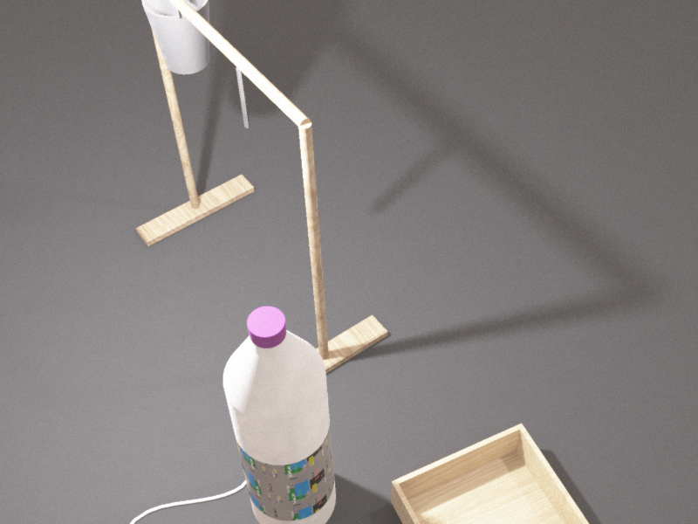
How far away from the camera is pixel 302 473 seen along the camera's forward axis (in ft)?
2.890

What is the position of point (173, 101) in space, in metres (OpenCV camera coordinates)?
(-0.203, -0.185, 1.116)

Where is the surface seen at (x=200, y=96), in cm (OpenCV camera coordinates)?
(-21.8, -24.2, 141.6)

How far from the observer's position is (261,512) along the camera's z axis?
3.137 ft

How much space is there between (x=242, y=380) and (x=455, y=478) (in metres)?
0.322

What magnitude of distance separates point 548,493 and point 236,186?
568mm

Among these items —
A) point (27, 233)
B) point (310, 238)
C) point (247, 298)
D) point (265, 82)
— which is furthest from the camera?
point (27, 233)

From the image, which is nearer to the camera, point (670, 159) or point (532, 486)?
point (532, 486)

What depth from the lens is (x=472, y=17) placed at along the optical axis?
4.983ft

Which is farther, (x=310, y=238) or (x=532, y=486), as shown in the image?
(x=532, y=486)

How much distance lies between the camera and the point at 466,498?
0.998 meters

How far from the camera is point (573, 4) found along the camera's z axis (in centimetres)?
153.3

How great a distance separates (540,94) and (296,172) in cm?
37.9

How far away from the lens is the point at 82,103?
4.637 ft

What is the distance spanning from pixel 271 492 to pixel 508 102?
724mm

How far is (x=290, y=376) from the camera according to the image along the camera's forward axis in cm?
79.0

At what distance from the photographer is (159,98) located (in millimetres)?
1416

